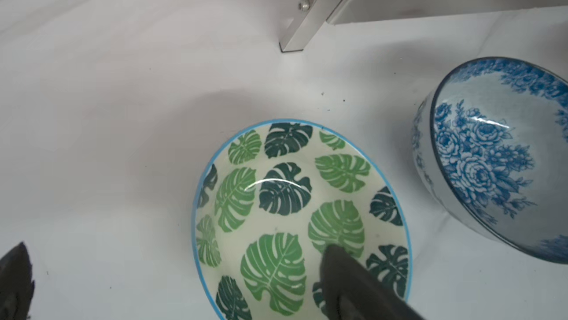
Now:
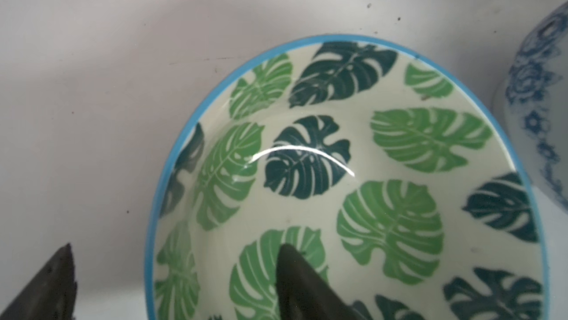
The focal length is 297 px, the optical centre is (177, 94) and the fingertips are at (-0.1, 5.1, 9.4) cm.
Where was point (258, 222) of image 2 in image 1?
[257, 229]
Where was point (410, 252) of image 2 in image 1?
[350, 244]
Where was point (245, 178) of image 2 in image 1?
[247, 202]
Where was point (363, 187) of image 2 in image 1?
[321, 206]
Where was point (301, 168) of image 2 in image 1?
[282, 196]
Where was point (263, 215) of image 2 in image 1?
[260, 225]
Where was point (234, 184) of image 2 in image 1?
[240, 205]
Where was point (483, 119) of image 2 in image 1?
[363, 158]
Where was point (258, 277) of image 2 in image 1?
[258, 264]
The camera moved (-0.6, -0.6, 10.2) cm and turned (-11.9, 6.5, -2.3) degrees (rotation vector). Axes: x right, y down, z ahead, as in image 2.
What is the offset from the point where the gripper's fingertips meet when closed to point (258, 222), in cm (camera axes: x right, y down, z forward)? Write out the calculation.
In image 1: (257, 229)
Lens distortion: small
Corrected for the turn = (257, 229) rotated by (11.9, -6.5, 2.3) degrees = (214, 160)
Disparity in y = 160 - 222 = -62 px
Pixels from centre = 160 - 94 = 66 px
Depth = (focal length × move down - pixels from centre × move ahead) / disparity = (297 × (-0.6) - 66 × 10.2) / (-62) = (-178.2 - 673.2) / (-62) = -851.4 / (-62) = 13.7 cm
Right of the camera ≈ 3.7 cm
Down from the camera ≈ 5.5 cm
Offset = (right, down, depth) - fingertips = (3.7, 5.5, 13.7) - (-0.1, 5.1, 9.4) = (3.8, 0.4, 4.3) cm
Between the fingers? no
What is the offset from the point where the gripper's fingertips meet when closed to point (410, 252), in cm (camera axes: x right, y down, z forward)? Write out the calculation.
In image 1: (350, 244)
Lens distortion: small
Corrected for the turn = (350, 244) rotated by (11.9, -6.5, 2.3) degrees = (292, 173)
Disparity in x = 292 - 410 = -118 px
Pixels from centre = 292 - 177 = 115 px
Depth = (focal length × move right - pixels from centre × move ahead) / disparity = (297 × (-0.6) - 115 × 10.2) / (-118) = (-178.2 - 1173) / (-118) = -1351.2 / (-118) = 11.5 cm
Right of the camera ≈ 9.1 cm
Down from the camera ≈ 5.8 cm
Offset = (right, down, depth) - fingertips = (9.1, 5.8, 11.5) - (-0.1, 5.1, 9.4) = (9.2, 0.7, 2.1) cm
Between the fingers? no
